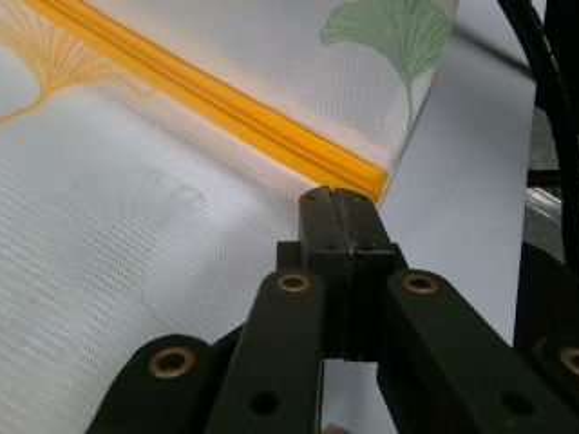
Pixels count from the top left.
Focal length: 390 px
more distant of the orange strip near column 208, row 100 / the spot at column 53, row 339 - the orange strip near column 208, row 100
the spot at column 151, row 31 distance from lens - 12.3 cm
